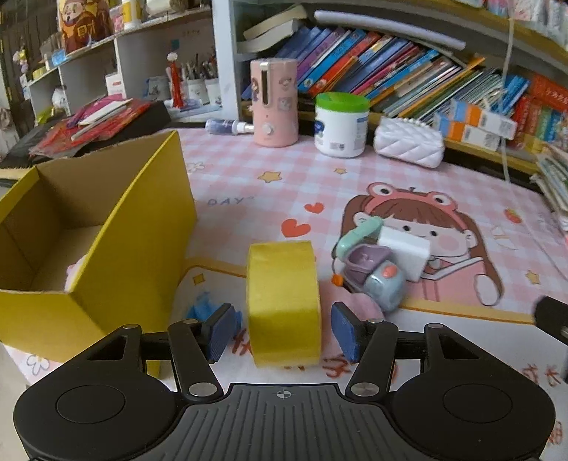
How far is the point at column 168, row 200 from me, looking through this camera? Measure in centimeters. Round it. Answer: The depth is 25 cm.
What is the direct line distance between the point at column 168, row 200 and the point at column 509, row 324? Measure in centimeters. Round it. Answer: It comes to 37 cm.
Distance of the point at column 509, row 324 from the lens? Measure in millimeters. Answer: It's about 204 mm away.
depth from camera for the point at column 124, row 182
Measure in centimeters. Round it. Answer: Its depth is about 30 cm.
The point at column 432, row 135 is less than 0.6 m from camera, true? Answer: Yes.
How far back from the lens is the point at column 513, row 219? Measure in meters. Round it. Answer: 0.34 m or so.
